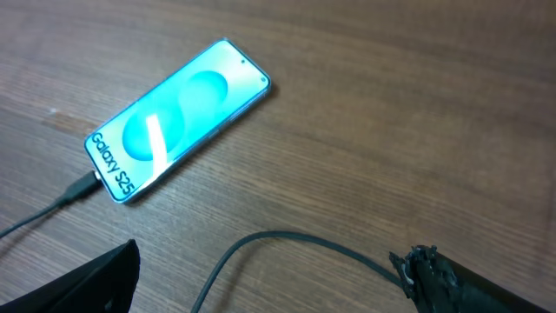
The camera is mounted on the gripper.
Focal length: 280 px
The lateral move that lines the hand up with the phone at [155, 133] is 0.092 meters to the left.
